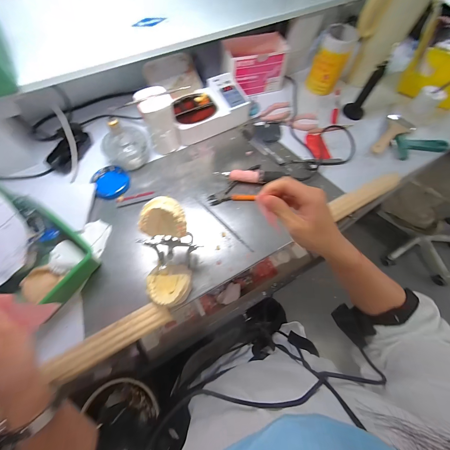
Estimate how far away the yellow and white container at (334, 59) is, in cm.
58.3
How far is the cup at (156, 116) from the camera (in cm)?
47.9
